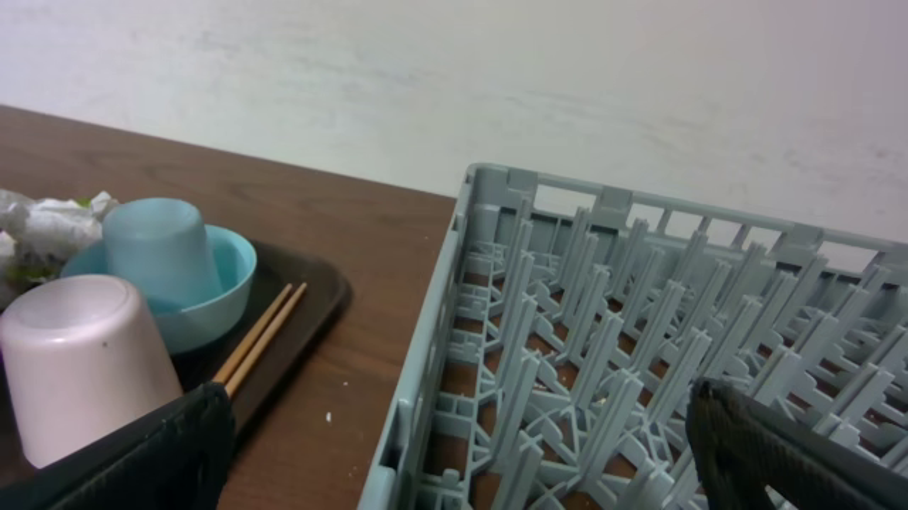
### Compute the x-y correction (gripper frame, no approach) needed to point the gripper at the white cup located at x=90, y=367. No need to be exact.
left: 17 centimetres and down: 6 centimetres

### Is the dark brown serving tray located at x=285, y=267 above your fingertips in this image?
yes

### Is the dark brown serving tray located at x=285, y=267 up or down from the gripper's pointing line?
down

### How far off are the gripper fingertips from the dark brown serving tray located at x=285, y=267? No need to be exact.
35 centimetres

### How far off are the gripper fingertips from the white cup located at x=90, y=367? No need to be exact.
20 centimetres

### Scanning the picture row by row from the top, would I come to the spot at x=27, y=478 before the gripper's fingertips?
no

